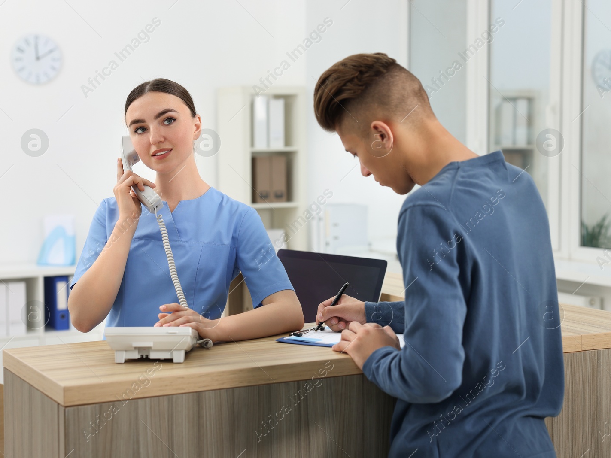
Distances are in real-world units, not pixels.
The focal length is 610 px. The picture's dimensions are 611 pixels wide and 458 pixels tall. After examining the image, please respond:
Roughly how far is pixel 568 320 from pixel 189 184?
99 centimetres

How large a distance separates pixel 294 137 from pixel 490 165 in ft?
11.1

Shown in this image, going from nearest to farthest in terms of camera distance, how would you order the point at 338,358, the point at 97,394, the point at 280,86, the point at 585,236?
the point at 97,394, the point at 338,358, the point at 585,236, the point at 280,86

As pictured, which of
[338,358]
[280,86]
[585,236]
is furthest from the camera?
[280,86]

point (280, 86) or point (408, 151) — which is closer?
point (408, 151)

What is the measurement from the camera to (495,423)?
1015 millimetres

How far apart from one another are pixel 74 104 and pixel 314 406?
3.39 meters

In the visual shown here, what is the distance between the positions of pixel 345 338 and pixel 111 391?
0.44 meters

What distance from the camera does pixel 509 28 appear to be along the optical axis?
371 cm

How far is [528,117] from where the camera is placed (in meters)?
3.60

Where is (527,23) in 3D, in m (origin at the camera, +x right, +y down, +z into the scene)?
(1.28, -1.18, 3.54)

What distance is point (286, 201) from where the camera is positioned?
441 cm

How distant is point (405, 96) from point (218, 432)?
662 mm

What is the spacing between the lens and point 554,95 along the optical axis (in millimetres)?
3314

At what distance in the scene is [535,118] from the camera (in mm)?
3536

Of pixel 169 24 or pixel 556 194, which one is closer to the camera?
pixel 556 194

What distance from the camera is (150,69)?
421cm

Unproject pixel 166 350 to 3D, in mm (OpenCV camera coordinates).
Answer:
(-241, 210, 1055)

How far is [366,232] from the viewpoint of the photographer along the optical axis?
14.7ft

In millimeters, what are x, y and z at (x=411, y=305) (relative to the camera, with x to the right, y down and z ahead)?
(161, 117, 929)

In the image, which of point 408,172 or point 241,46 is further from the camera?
point 241,46

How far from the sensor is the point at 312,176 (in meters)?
4.52

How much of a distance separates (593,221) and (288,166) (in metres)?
2.08
